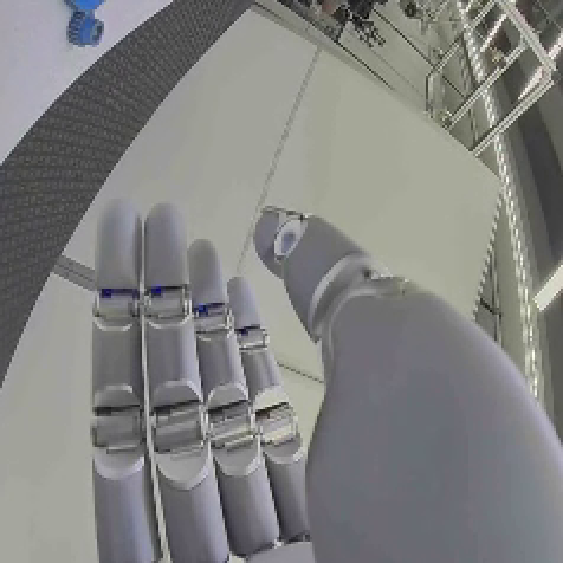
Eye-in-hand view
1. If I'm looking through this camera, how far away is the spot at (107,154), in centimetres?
33.2 cm
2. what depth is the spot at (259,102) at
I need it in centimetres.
116.7 cm
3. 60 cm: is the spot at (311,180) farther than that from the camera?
Yes
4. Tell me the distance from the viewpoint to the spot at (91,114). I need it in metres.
0.269 m
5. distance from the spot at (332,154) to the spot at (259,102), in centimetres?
32.0 cm
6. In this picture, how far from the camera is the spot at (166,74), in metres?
0.391 m
